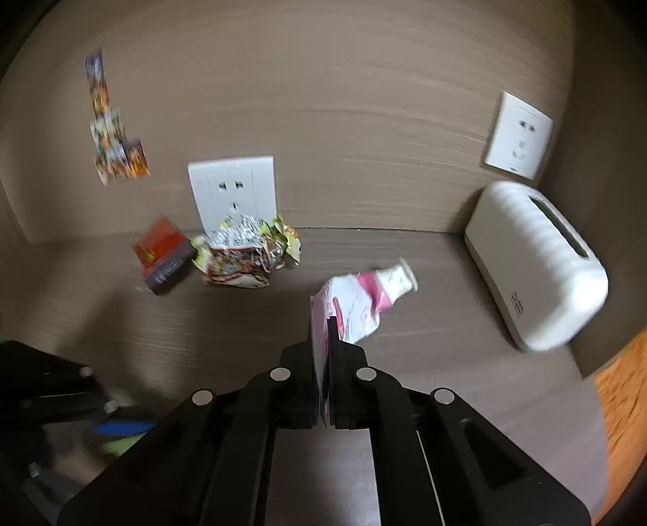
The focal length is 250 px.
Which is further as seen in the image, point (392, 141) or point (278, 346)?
point (392, 141)

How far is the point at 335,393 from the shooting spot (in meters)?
0.073

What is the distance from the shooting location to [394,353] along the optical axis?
0.172 meters

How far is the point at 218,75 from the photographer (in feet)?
0.480

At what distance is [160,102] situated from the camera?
153mm

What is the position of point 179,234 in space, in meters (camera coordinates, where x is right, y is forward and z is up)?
(-0.129, 0.197, 0.029)

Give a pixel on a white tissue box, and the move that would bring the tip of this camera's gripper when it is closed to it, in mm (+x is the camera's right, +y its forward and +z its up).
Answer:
(534, 263), offset (174, 20, 38)

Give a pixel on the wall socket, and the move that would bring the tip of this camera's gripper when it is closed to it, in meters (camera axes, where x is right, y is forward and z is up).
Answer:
(233,188), offset (-0.087, 0.090, 0.110)

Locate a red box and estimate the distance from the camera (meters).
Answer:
[161,252], 0.178 meters

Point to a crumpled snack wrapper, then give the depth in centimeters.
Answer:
[247,255], 17.2 centimeters

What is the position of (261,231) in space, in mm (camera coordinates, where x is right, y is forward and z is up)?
(-45, 178, 25)

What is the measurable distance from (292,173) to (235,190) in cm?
5.7

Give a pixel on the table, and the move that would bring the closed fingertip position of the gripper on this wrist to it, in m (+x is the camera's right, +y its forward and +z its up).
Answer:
(445,364), offset (0.093, 0.034, -0.040)

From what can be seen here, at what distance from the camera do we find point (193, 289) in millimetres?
206

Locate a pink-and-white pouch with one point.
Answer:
(356, 308)

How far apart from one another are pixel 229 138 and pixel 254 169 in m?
0.039

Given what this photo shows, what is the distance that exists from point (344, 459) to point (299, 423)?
0.090m

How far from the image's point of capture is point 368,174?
0.733 ft

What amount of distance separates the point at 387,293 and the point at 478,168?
0.170 m

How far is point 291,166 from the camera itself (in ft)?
0.708

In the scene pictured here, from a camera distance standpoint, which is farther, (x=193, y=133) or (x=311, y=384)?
(x=193, y=133)

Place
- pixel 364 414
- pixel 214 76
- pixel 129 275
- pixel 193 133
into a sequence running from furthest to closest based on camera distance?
1. pixel 129 275
2. pixel 193 133
3. pixel 214 76
4. pixel 364 414

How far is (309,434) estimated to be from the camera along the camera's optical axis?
0.426 ft
